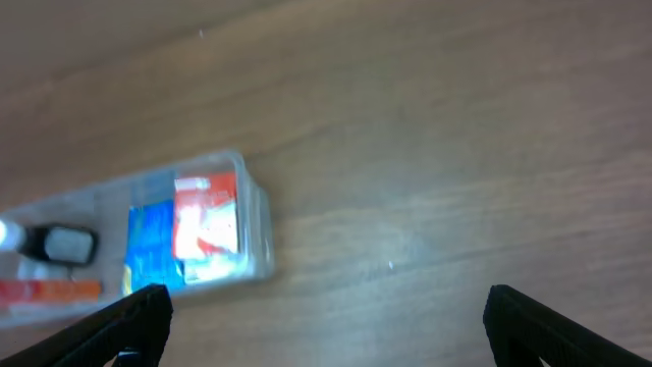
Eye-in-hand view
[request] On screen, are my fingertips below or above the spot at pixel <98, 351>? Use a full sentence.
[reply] The fingertips appear above the spot at pixel <98, 351> in the picture.
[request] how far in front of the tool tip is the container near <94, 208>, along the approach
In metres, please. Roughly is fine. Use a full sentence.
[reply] The gripper's remaining advance to be level with the container near <94, 208> is 0.29m.
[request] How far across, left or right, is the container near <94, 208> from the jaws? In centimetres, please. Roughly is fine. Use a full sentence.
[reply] To line the gripper up with the container near <94, 208>, it needs to move 29cm left.
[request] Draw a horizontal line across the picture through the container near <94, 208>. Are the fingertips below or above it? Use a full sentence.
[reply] The fingertips appear below the container near <94, 208> in the picture.
